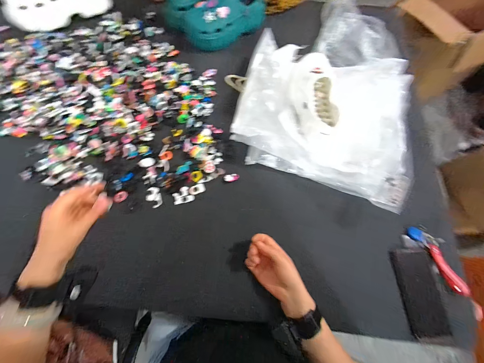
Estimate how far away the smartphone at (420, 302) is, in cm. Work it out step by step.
Edge pixels: (406, 248), (435, 344)
True span across the line of sight ≈ 20.4 cm
Apparent span = √((435 − 406)² + (344 − 248)²) = 100 px
Focal length ≈ 210 px
Depth = focal length × true span / apparent span = 210 × 20.4 / 100 = 42.8 cm
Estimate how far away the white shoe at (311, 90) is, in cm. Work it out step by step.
Edge pixels: (307, 53), (319, 138)
True span across the line of sight ≈ 21.0 cm
Apparent span = √((319 − 307)² + (138 − 53)²) = 86 px
Depth = focal length × true span / apparent span = 210 × 21.0 / 86 = 51.3 cm
